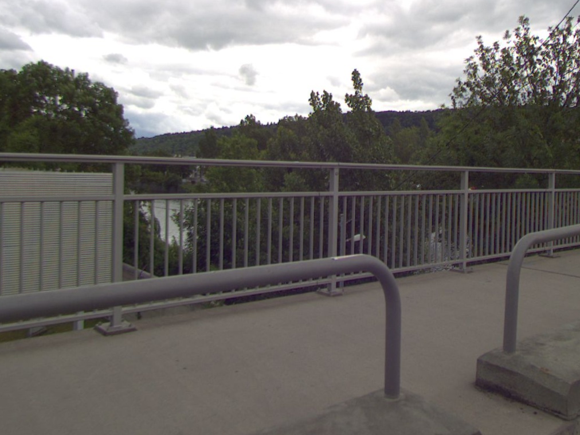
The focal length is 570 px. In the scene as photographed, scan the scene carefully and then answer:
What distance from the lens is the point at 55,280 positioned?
19.2m

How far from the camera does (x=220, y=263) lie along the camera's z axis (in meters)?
34.5

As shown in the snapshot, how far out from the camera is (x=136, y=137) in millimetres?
47255

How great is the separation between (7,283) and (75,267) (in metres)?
2.01

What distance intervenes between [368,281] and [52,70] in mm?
30152

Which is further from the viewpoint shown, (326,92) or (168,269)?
(168,269)

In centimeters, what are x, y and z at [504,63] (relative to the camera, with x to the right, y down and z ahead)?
(648, -445, 1652)

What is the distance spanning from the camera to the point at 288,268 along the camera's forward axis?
88.9ft

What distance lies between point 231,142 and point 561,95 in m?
25.8

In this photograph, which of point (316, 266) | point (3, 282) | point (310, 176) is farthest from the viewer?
point (310, 176)

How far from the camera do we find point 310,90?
22381 millimetres

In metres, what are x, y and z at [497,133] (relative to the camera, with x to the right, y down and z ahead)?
(6.84, -2.66, 18.17)

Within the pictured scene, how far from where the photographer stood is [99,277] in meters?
20.1

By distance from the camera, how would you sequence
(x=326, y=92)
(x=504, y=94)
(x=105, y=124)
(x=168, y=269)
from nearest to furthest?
(x=504, y=94) → (x=326, y=92) → (x=168, y=269) → (x=105, y=124)

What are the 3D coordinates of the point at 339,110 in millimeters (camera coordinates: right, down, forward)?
(2230, -4546, 24950)

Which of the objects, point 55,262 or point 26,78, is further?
point 26,78

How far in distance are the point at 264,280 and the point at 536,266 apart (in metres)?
26.0

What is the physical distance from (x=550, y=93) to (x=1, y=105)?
42247mm

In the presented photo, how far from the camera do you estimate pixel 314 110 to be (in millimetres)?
22693

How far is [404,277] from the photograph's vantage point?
2220 centimetres

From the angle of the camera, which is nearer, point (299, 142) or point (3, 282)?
point (3, 282)

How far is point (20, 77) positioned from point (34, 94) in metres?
1.41

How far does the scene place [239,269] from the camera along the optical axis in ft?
111
